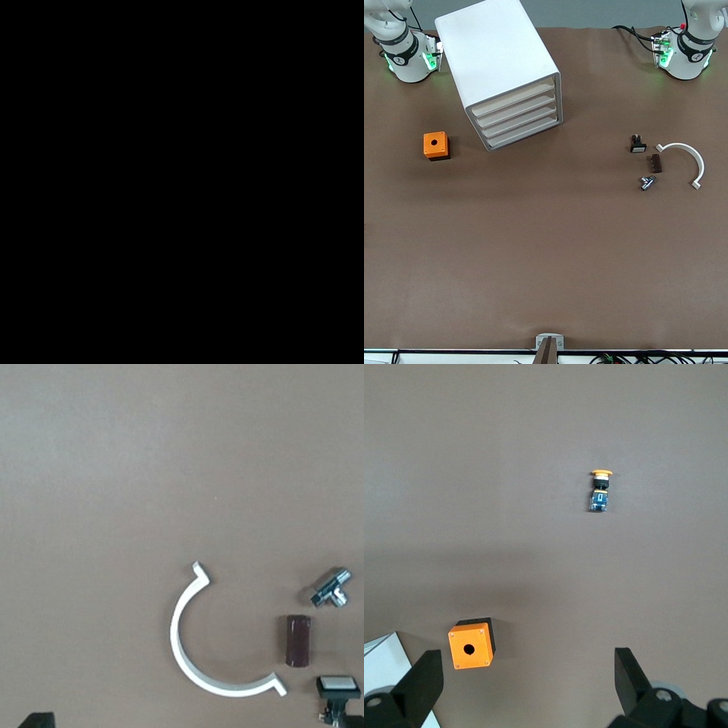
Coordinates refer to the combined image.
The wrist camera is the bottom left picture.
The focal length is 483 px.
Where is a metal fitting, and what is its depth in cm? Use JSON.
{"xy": [330, 588], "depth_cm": 59.3}
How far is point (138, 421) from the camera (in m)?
0.579
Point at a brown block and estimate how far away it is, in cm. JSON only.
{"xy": [297, 640], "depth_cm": 59.9}
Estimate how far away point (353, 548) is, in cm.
60.5
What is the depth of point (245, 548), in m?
0.603
